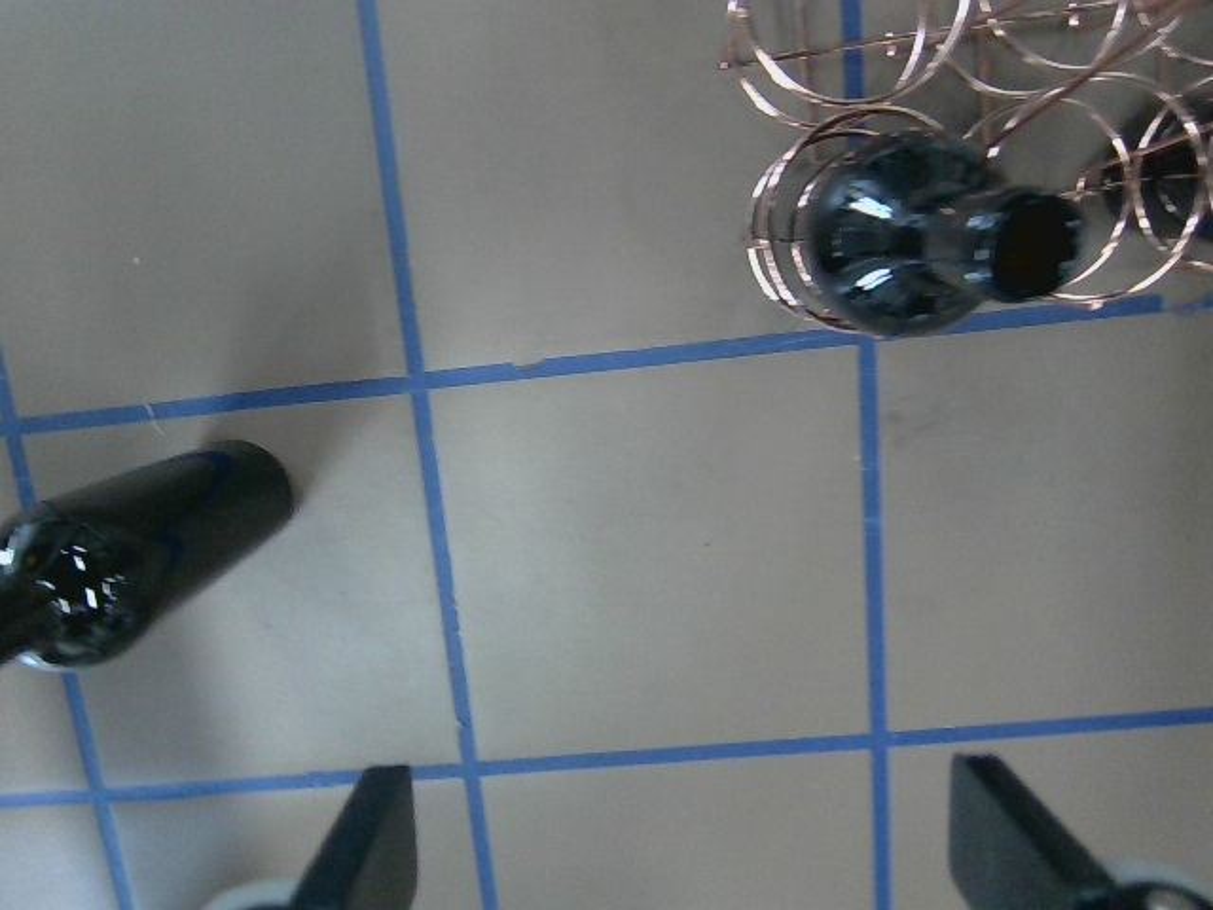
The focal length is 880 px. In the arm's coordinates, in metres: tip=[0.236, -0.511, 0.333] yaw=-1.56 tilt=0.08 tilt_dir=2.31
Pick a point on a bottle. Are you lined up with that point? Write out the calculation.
Bottle: pixel (95, 560)
Going straight down, the gripper lands at: (670, 471)
Gap right in the picture ≈ -0.227 m
Gap up in the picture ≈ -0.007 m
Picture right, in the arm's axes = (cos(yaw), sin(yaw)) = (cos(-1.56), sin(-1.56)) = (0.011, -1.000)
Picture up, in the arm's axes = (-sin(yaw), cos(yaw)) = (1.000, 0.011)
Move = gap right × picture right + gap up × picture up = -0.227 × (0.011, -1.000) + (-0.007) × (1.000, 0.011) = (-0.009, 0.227) m
Target = tip + move = (0.236, -0.511) + (-0.009, 0.227) = (0.227, -0.284) m
Length of the move = √((-0.009)² + 0.227²) = 0.227 m
Lined up (within 0.02 m)? 0.227 ≥ 0.02, so no
